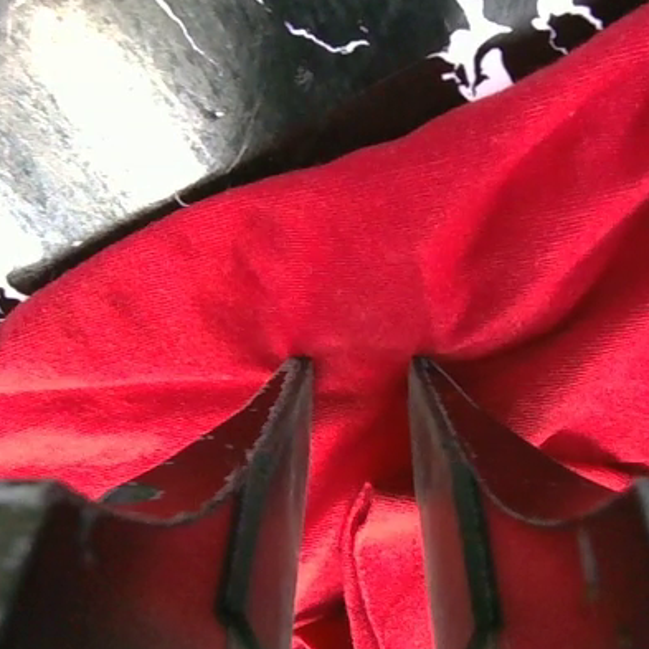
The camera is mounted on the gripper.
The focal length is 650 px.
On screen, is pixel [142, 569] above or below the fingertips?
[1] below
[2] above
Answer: 1
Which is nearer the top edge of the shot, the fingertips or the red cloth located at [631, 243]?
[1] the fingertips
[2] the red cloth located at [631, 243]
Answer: 2
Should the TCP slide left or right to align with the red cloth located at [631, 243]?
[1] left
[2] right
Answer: 2
